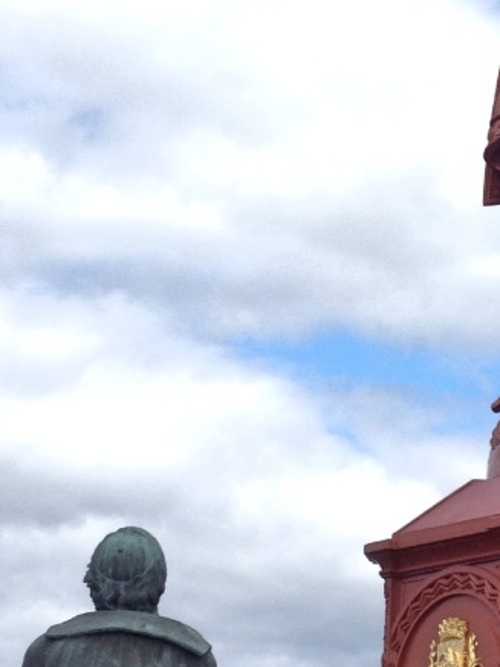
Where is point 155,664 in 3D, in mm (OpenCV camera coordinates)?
(-351, 1237, 7014)

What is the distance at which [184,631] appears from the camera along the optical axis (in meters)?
7.13

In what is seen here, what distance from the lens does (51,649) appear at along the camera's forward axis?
712 centimetres

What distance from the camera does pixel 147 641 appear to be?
277 inches

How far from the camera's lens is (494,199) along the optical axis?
59.1ft

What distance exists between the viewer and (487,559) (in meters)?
15.5

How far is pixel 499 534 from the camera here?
15.2 metres

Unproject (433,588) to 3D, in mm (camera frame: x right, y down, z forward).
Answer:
(1597, 2208, 16023)

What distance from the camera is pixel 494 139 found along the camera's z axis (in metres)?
17.6

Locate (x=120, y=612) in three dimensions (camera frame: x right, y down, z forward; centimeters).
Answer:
(-49, 106, 714)

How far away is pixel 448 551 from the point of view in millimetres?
15921

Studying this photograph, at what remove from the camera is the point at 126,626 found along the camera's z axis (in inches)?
276
